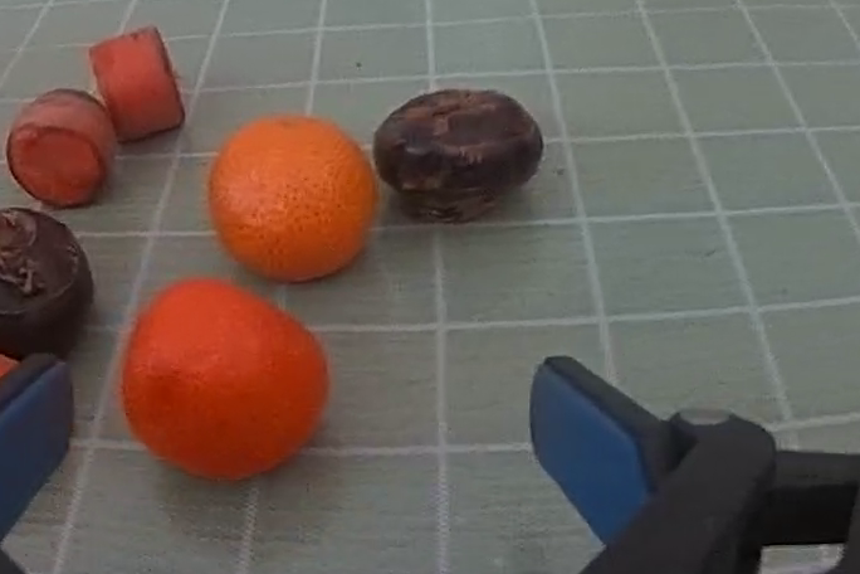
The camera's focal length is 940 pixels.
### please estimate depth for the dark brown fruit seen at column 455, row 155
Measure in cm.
21.6 cm

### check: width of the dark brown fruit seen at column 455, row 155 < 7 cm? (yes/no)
yes

